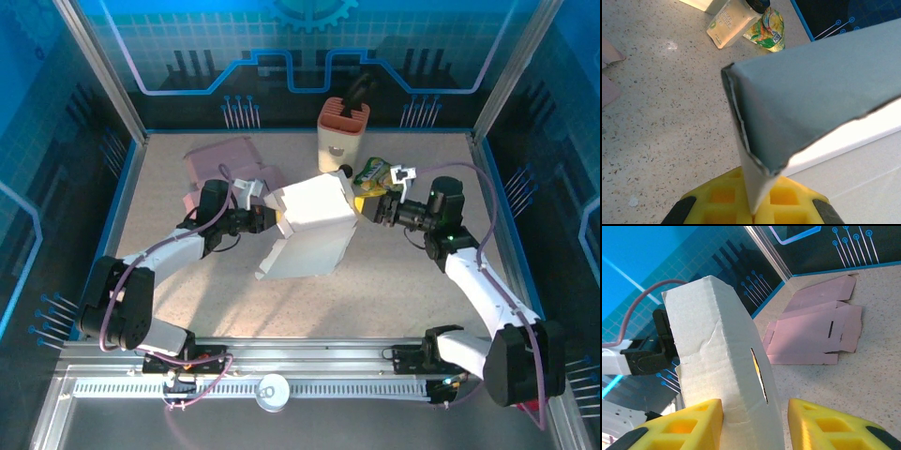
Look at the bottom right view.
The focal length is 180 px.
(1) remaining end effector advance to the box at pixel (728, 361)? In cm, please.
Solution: 1.4 centimeters
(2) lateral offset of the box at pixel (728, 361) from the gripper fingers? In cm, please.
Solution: Left 1.4 centimeters
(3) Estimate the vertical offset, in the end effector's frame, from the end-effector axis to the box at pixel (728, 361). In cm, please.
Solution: Up 1.9 centimeters
